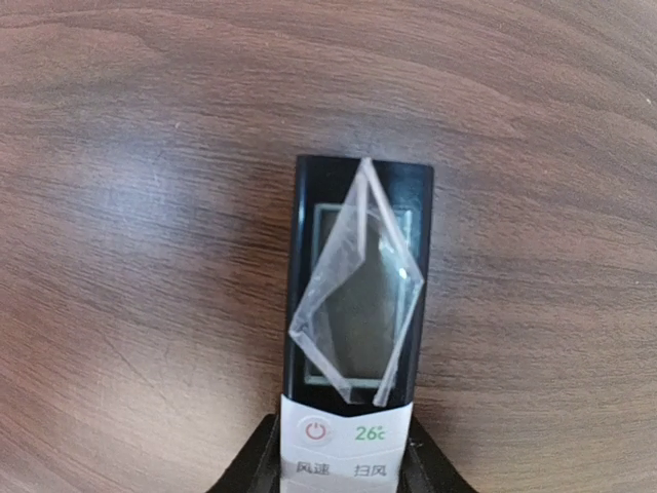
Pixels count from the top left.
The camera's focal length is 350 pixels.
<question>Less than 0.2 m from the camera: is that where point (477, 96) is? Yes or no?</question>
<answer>yes</answer>
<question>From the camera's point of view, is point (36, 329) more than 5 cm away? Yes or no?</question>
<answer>yes</answer>
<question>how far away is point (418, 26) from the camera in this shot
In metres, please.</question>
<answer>0.092 m</answer>
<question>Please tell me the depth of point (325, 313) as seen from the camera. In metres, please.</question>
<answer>0.068 m</answer>
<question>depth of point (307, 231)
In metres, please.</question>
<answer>0.068 m</answer>
